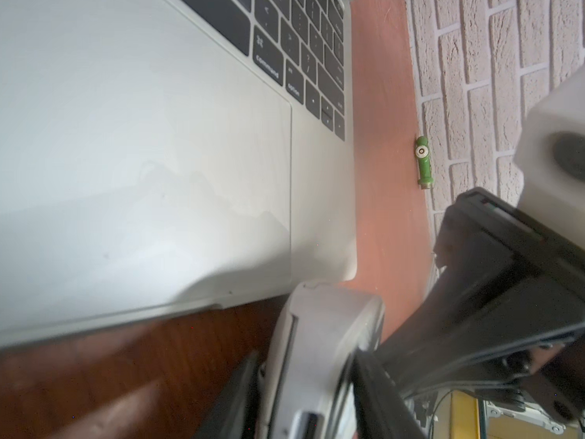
The straight-line distance between the gripper tips and the laptop located at 148,187 is 0.076 metres.
